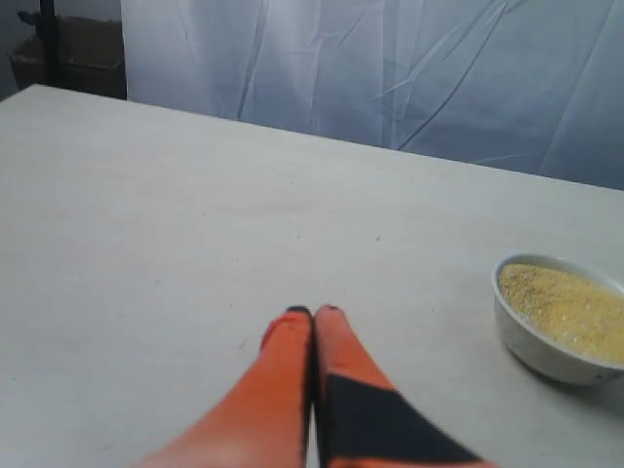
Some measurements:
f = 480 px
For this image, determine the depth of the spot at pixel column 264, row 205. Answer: about 0.521 metres
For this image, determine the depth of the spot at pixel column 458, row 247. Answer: about 0.508 metres
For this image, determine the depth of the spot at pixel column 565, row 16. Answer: about 0.687 metres
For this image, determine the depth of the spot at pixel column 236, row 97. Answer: about 0.781 metres
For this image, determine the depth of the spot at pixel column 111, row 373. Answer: about 0.322 metres
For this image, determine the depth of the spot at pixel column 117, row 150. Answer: about 0.574 metres
